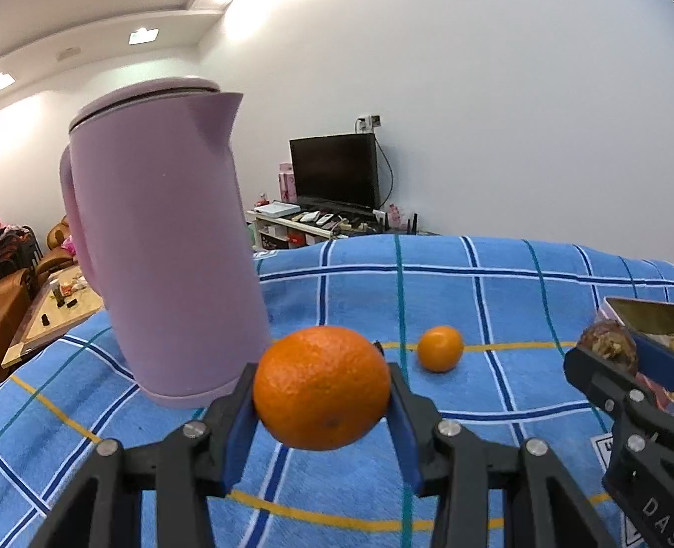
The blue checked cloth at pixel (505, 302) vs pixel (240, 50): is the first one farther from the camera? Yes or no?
no

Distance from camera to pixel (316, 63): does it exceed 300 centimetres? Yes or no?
no

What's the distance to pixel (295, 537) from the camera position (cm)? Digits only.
11.2

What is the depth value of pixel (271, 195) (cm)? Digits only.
284.0

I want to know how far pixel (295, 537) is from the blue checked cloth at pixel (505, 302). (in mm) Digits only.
267

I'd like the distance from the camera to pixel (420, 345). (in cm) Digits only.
22.7

